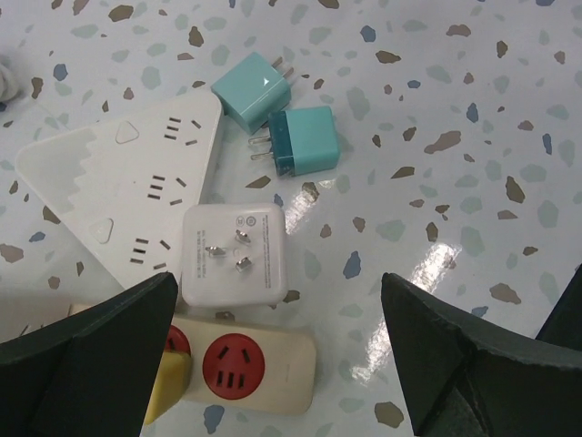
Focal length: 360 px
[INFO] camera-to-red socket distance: 20.5 cm
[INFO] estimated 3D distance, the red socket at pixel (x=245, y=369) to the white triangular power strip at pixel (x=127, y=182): 13.7 cm
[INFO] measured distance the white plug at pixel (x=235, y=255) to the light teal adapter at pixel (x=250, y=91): 12.3 cm
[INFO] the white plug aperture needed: 5.5 cm
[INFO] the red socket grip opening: 3.6 cm
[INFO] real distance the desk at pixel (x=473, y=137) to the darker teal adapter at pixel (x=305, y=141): 12.9 cm
